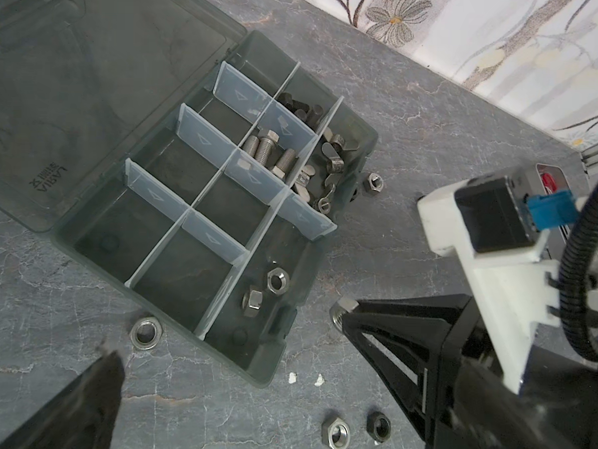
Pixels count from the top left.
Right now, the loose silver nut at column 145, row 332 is 23.5 centimetres from the gripper tips.
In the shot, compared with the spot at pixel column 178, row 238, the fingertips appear lower.
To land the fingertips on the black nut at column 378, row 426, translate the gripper 9.3 centimetres right, 26.7 centimetres down and 13.5 centimetres forward.
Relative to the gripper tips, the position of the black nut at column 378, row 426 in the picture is lower.
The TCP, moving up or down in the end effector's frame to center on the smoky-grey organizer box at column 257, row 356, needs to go 18.2 centimetres down.
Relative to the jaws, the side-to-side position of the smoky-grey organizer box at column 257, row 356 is 2.5 centimetres left.
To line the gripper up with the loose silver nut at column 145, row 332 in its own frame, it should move 11.9 centimetres left and 14.6 centimetres down.
